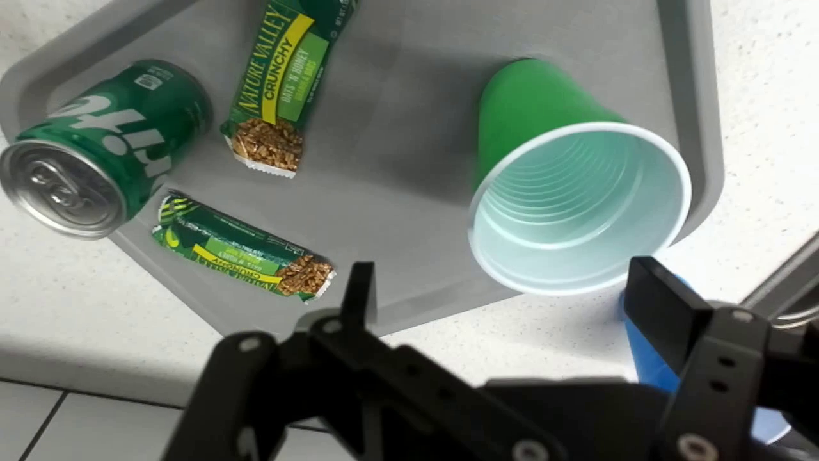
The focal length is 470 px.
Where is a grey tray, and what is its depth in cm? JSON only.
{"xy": [371, 205], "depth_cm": 34.4}
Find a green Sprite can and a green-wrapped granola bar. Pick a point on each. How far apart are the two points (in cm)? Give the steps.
Green Sprite can: at (89, 162), depth: about 20.2 cm
Green-wrapped granola bar: at (208, 237), depth: about 33.4 cm
Difference across the image: about 3.7 cm
Depth difference = 33.4 - 20.2 = 13.2 cm
Straight-line distance = sqrt(difference across the image^2 + depth difference^2) = sqrt(3.7^2 + 13.2^2) = 13.7 cm
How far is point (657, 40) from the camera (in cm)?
26.8
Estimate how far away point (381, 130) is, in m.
0.306
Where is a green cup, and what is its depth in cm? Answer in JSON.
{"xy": [581, 202], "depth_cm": 25.5}
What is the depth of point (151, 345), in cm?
45.8
